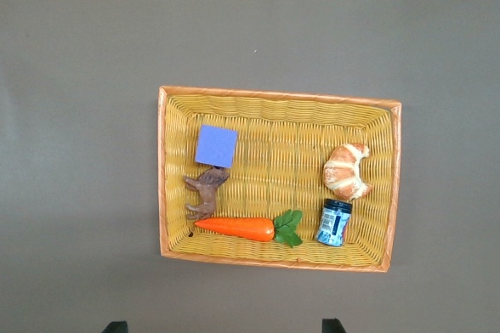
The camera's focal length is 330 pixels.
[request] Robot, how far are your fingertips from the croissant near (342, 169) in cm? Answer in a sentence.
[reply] Distance is 44.2 centimeters.
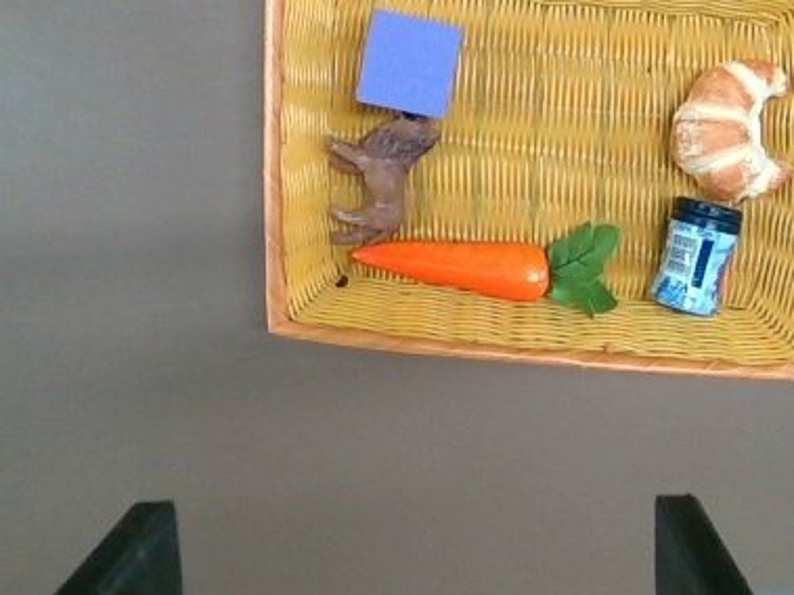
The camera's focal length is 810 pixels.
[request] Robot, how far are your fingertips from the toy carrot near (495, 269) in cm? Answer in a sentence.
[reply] Distance is 42.2 centimeters.
